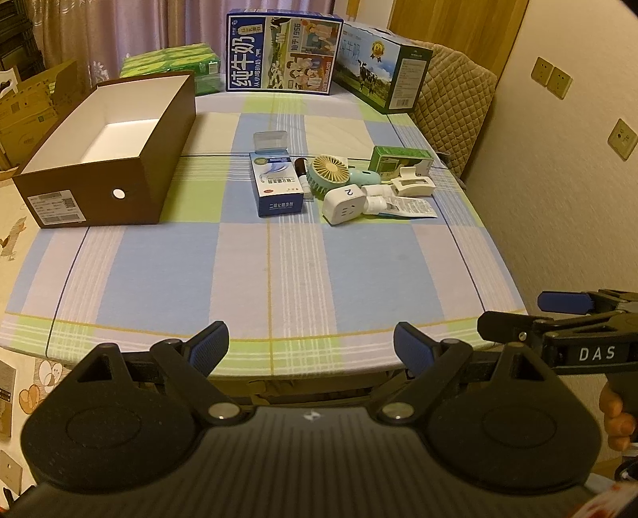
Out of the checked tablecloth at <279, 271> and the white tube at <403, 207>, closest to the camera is the checked tablecloth.
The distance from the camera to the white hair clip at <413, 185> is 485 millimetres.
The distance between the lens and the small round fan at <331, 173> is 441 millimetres.
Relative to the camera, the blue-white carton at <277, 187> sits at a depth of 413 millimetres.
